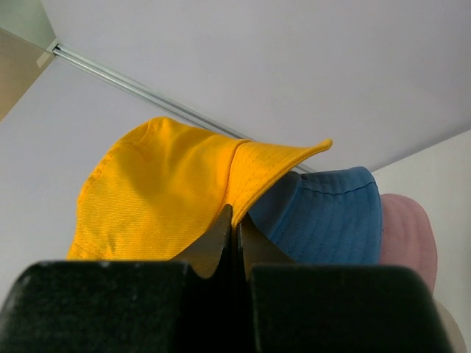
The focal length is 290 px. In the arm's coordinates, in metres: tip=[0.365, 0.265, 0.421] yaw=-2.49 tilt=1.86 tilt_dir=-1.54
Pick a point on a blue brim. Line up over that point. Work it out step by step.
Blue brim: pixel (321, 217)
Where the gripper would land: (315, 248)
Gap right in the picture ≈ 0.014 m
Gap up in the picture ≈ 0.012 m
Picture right, in the arm's axes = (cos(yaw), sin(yaw)) = (cos(-2.49), sin(-2.49)) = (-0.795, -0.606)
Picture up, in the arm's axes = (-sin(yaw), cos(yaw)) = (0.606, -0.795)
Move = gap right × picture right + gap up × picture up = 0.014 × (-0.795, -0.606) + 0.012 × (0.606, -0.795) = (-0.004, -0.018) m
New position = tip + move = (0.365, 0.265) + (-0.004, -0.018) = (0.361, 0.247) m
Distance to move = √((-0.004)² + (-0.018)²) = 0.018 m
Lined up before moving (within 0.02 m)? 0.018 < 0.02, so yes
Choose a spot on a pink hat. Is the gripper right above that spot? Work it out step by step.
Pink hat: pixel (408, 242)
Where the gripper would land: (315, 248)
Gap right in the picture ≈ 0.023 m
Gap up in the picture ≈ 0.019 m
Picture right, in the arm's axes = (cos(yaw), sin(yaw)) = (cos(-2.49), sin(-2.49)) = (-0.795, -0.606)
Picture up, in the arm's axes = (-sin(yaw), cos(yaw)) = (0.606, -0.795)
Move = gap right × picture right + gap up × picture up = 0.023 × (-0.795, -0.606) + 0.019 × (0.606, -0.795) = (-0.007, -0.029) m
New position = tip + move = (0.365, 0.265) + (-0.007, -0.029) = (0.358, 0.236) m
Distance to move = √((-0.007)² + (-0.029)²) = 0.030 m
Lined up (within 0.02 m)? 0.030 ≥ 0.02, so no
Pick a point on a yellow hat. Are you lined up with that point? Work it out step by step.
Yellow hat: pixel (159, 187)
Where the gripper would land: (315, 248)
Gap right in the picture ≈ -0.021 m
Gap up in the picture ≈ 0.040 m
Picture right, in the arm's axes = (cos(yaw), sin(yaw)) = (cos(-2.49), sin(-2.49)) = (-0.795, -0.606)
Picture up, in the arm's axes = (-sin(yaw), cos(yaw)) = (0.606, -0.795)
Move = gap right × picture right + gap up × picture up = -0.021 × (-0.795, -0.606) + 0.040 × (0.606, -0.795) = (0.041, -0.019) m
New position = tip + move = (0.365, 0.265) + (0.041, -0.019) = (0.406, 0.246) m
Distance to move = √(0.041² + (-0.019)²) = 0.045 m
Lined up (within 0.02 m)? 0.045 ≥ 0.02, so no
